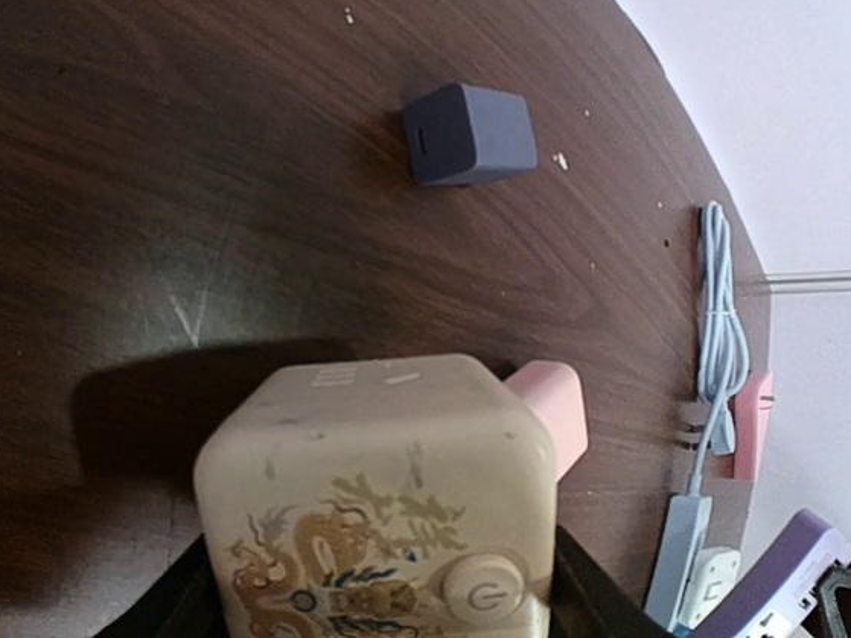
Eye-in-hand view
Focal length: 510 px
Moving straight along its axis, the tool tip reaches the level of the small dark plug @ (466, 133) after 0.087 metres.
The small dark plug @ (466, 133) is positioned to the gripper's right.
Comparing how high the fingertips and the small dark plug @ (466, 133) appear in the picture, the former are lower.
